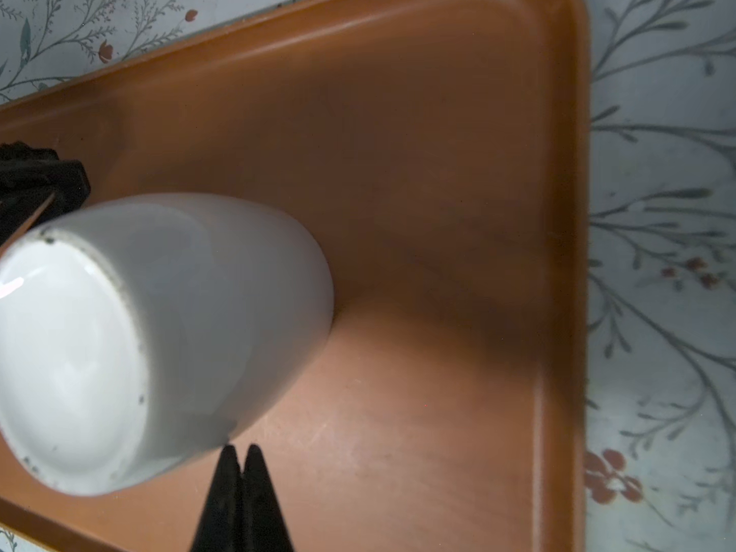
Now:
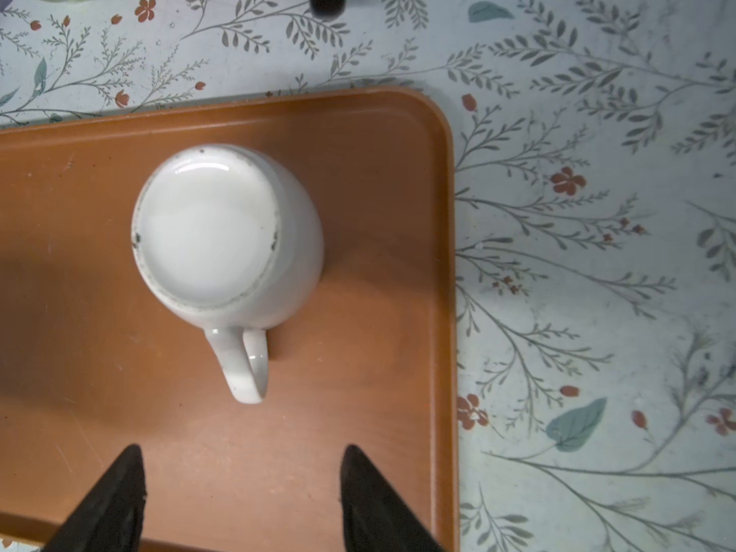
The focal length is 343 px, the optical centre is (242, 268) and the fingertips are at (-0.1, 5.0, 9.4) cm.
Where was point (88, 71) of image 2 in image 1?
[69, 24]
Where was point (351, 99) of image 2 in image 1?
out of view
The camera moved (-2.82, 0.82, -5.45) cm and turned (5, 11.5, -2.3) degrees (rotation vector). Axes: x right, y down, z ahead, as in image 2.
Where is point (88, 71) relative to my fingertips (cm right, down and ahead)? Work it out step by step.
In image 1: (69, 24)
Lens distortion: small
With the camera's turn undone = (69, 24) rotated by (-5, -11.5, 2.3) degrees = (-3, 31)
Disparity in x = -3 − 88 = -91 px
Pixels from centre = -3 − 242 = -245 px
Depth = (focal length × move right − pixels from centre × move ahead) ÷ disparity = (343 × (-2.82) − (-245) × (-5.45)) ÷ (-91) = (-967.26 − 1335.25) ÷ (-91) = -2302.51 ÷ (-91) = 25.3 cm
Right of the camera ≈ -11.4 cm
Down from the camera ≈ -13.6 cm
From the fingertips = (right, down, depth) − fingertips = (-11.4, -13.6, 25.3) − (-0.1, 5.0, 9.4) = (-11.3, -18.6, 15.9) cm
Is that point where the fingertips would close? no
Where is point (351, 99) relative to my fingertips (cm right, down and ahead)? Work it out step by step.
In image 1: out of view, so can't triangulate
Depth ≈ 19.6 cm
Right of the camera ≈ 6.3 cm
Down from the camera ≈ -9.1 cm
From the fingertips = (right, down, depth) − fingertips = (6.3, -9.1, 19.6) − (-0.1, 5.0, 9.4) = (6.4, -14.1, 10.2) cm
Is that point where the fingertips would close? no
